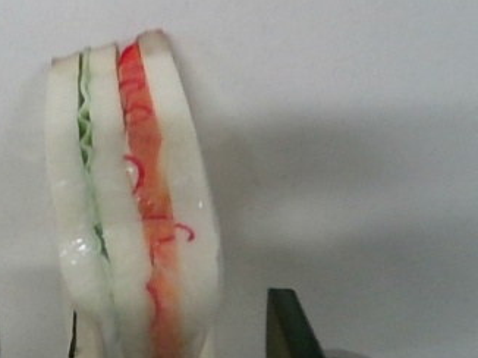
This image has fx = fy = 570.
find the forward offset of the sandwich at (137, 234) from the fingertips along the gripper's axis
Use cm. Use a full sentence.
The fingertips would draw even with the sandwich at (137, 234) after a forward move of 0.8 cm.
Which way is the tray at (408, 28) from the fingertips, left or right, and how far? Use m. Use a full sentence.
Laterally, the tray at (408, 28) lies away from the gripper tips by 0.105 m right.
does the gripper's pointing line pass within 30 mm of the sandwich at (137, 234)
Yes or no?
yes
